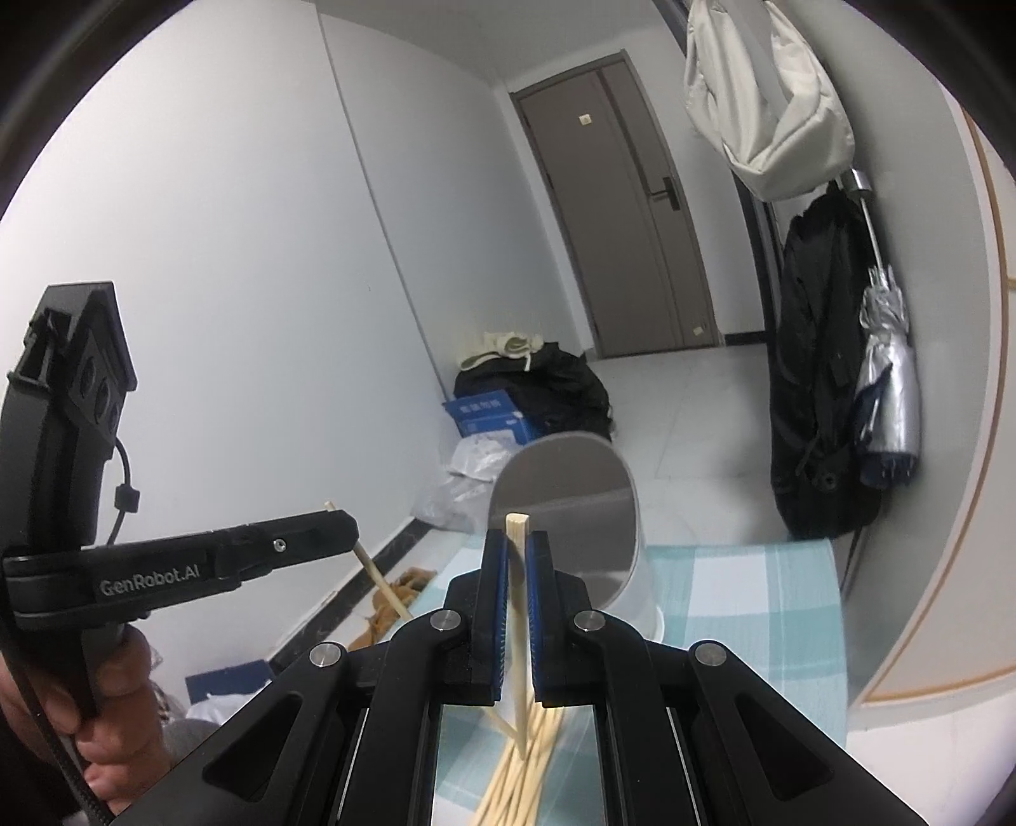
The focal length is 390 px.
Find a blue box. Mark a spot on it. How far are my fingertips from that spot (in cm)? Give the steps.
Where the fingertips would meet: at (521, 548), depth: about 12.9 cm
Blue box: at (488, 411), depth: about 141.5 cm
Forward = object depth - fingertip depth = 141.5 - 12.9 = 128.6 cm
Right of the fingertips: about -10.9 cm
Down from the fingertips: about -14.3 cm
Distance = sqrt(forward^2 + right^2 + down^2) = sqrt(128.6^2 + (-10.9)^2 + (-14.3)^2) = 129.9 cm
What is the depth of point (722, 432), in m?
1.327
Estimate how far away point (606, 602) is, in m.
0.219
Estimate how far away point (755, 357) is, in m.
1.848
